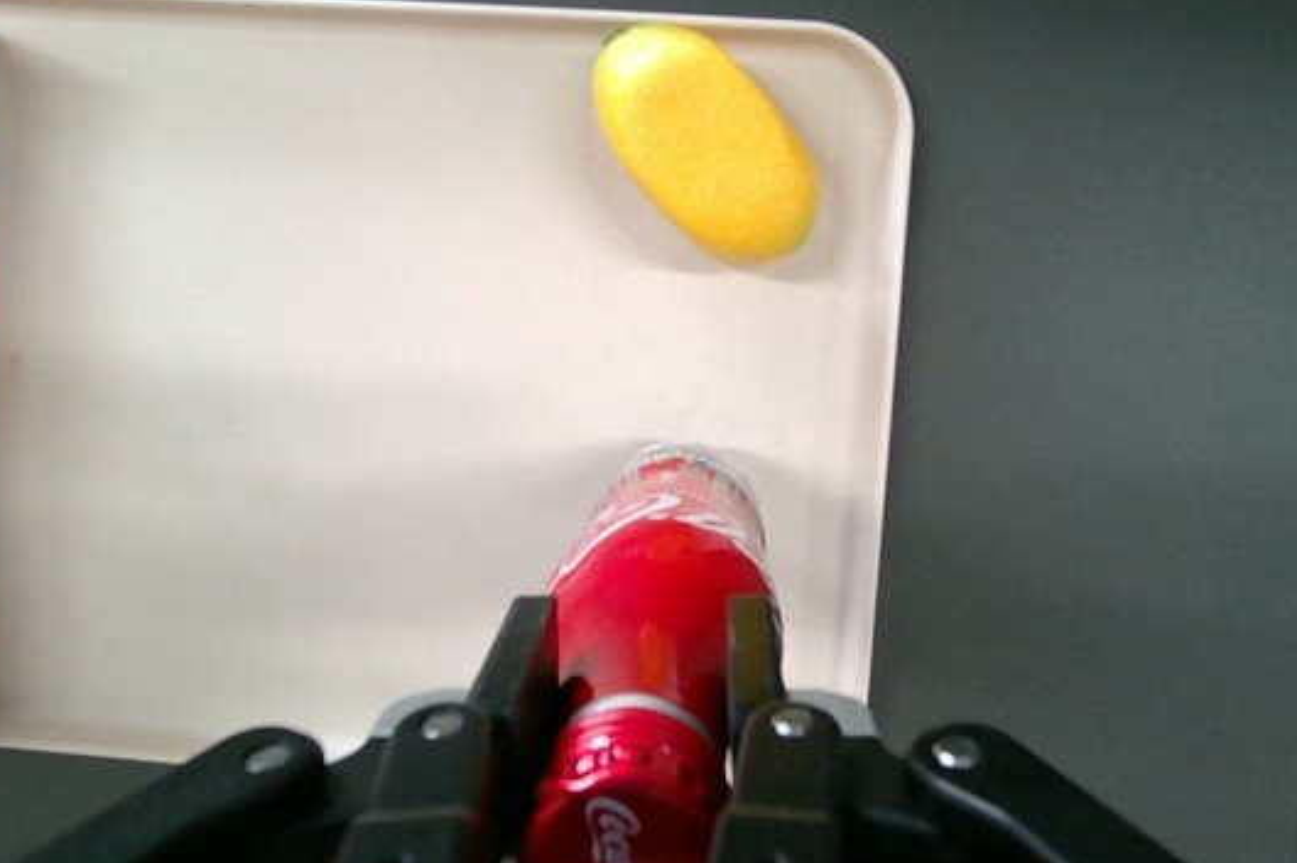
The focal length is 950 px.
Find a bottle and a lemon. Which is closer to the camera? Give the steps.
Bottle: at (631, 795), depth ~ 11.1 cm
Lemon: at (695, 128), depth ~ 27.3 cm
Depths: 11.1 < 27.3
Answer: bottle
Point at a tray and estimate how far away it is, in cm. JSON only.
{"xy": [342, 312], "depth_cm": 32.6}
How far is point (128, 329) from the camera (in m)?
0.33
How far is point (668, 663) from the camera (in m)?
0.14
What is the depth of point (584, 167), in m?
0.32
